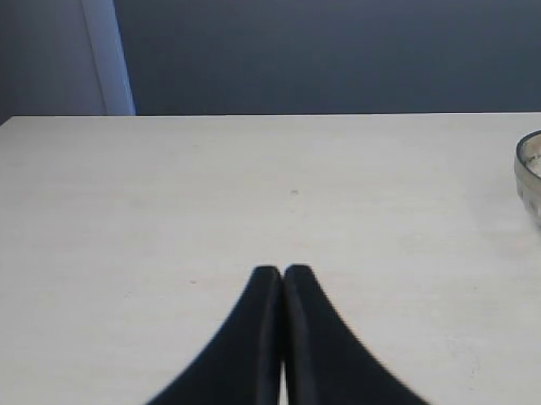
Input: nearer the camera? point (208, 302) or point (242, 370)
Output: point (242, 370)
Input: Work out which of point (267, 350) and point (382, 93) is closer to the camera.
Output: point (267, 350)
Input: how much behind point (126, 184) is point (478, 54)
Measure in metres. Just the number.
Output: 0.362
